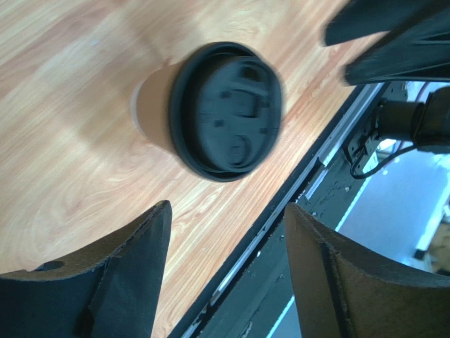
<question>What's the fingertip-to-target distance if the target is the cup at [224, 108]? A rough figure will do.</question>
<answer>From the fingertips, the distance to the cup at [224, 108] comes to 6 centimetres.</answer>
